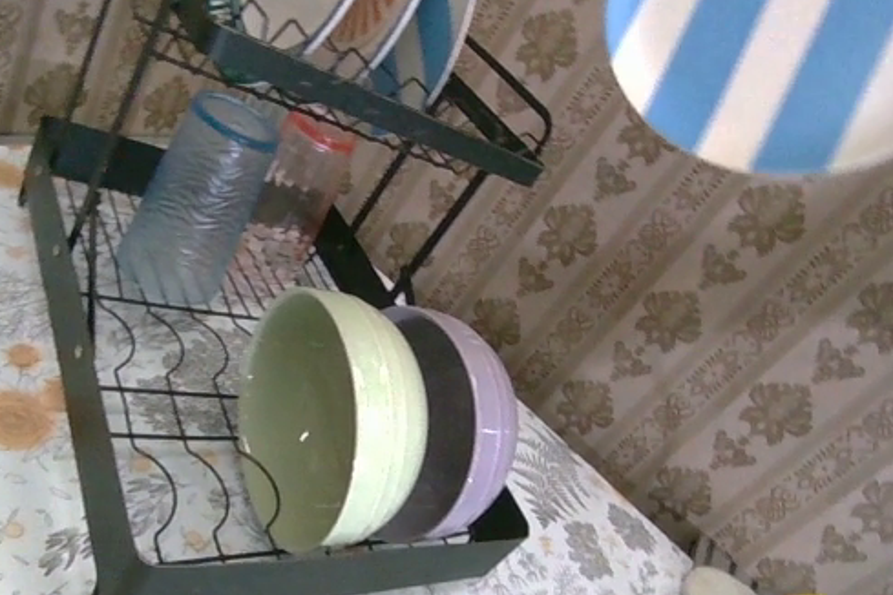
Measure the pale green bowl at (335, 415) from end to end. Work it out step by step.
True size ≈ 13.5 cm
Opposite edges: (333, 292), (333, 544)
Apparent size = 544 − 292 = 252 px
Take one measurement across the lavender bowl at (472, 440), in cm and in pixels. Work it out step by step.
True size ≈ 13.2 cm
Opposite edges: (445, 535), (452, 318)
Apparent size = √((452 − 445)² + (535 − 318)²) = 217 px
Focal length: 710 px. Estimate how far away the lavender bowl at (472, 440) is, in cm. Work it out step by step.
Distance = focal length × true size ÷ apparent size = 710 × 13.2 ÷ 217 = 43.2 cm
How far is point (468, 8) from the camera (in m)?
0.392
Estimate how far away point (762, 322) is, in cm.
70.3
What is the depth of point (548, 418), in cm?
84.3
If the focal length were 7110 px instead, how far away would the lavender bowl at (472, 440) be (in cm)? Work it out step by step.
Distance = focal length × true size ÷ apparent size = 7110 × 13.2 ÷ 217 = 432.5 cm
